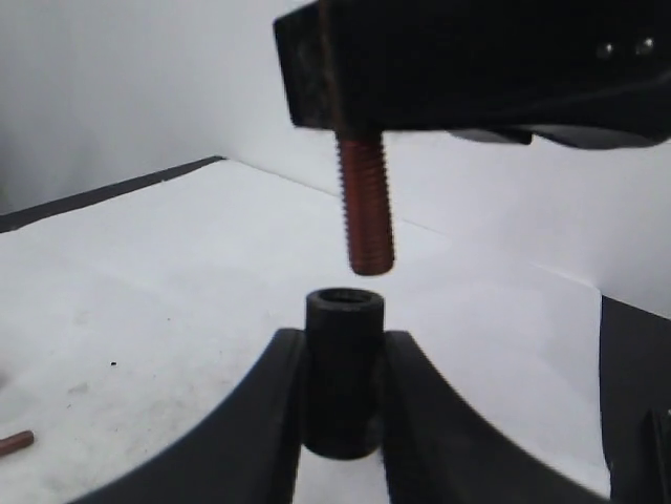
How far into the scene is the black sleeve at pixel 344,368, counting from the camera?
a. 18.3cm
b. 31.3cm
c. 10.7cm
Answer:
c
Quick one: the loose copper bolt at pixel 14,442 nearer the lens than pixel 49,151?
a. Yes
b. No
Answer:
a
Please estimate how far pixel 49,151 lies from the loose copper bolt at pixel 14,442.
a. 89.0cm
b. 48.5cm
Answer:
a
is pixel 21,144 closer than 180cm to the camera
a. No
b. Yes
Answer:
b
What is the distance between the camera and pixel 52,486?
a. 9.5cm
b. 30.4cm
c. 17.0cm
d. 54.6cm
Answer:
b
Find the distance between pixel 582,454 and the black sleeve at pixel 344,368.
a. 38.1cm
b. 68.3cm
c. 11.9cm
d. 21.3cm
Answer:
a
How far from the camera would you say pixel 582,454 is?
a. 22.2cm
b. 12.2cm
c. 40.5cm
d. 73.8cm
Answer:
c
